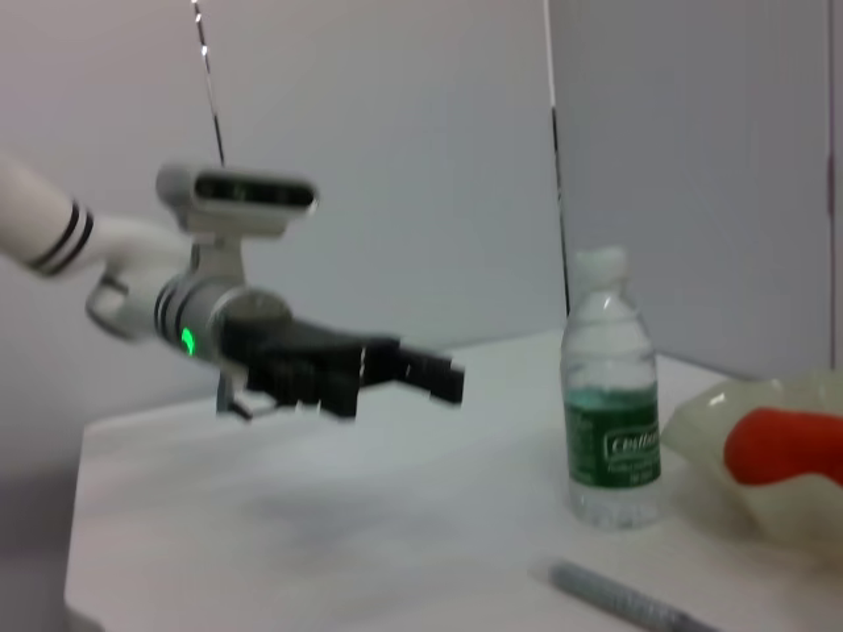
the bottle width, estimated (centimeters) = 5.9
the bottle distance from lens (centimeters) = 48.7
direct distance the plate at pixel (718,427)–the knife at pixel (619,599) (centimeters) = 19.4
